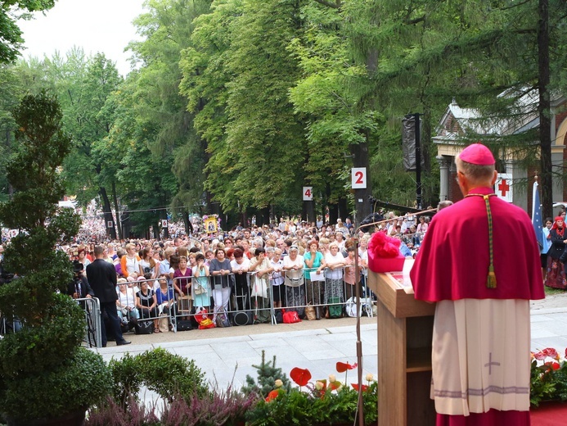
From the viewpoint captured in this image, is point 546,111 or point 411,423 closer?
point 411,423

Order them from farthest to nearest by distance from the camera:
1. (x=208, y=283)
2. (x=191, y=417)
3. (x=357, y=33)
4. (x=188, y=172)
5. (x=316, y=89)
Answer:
1. (x=188, y=172)
2. (x=316, y=89)
3. (x=357, y=33)
4. (x=208, y=283)
5. (x=191, y=417)

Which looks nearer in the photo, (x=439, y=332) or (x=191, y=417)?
(x=439, y=332)

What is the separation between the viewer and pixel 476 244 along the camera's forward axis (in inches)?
178

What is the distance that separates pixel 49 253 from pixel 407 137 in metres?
11.8

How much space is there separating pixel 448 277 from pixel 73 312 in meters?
3.10

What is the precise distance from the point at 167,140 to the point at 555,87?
32.5 m

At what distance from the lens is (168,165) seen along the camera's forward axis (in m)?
52.5

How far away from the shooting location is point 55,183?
19.0 ft

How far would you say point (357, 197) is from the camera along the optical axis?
30211 mm

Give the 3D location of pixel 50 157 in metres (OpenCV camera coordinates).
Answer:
(-1.90, -0.45, 5.73)

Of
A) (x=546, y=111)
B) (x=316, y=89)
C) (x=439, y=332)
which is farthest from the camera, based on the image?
(x=316, y=89)

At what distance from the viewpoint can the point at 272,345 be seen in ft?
35.6

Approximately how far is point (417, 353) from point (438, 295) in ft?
2.57

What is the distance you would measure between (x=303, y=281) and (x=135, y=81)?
43.5 m

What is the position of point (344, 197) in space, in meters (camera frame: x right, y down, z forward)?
(3.37, -0.88, 38.54)

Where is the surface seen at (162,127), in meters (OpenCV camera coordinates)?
(-8.50, -6.00, 49.44)

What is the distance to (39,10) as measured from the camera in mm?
19614

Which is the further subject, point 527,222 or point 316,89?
point 316,89

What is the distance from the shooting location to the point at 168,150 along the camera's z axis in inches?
1965

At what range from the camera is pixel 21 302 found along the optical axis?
5.56m

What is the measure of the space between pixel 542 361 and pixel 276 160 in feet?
93.2

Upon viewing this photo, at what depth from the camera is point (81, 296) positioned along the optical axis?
13624 millimetres
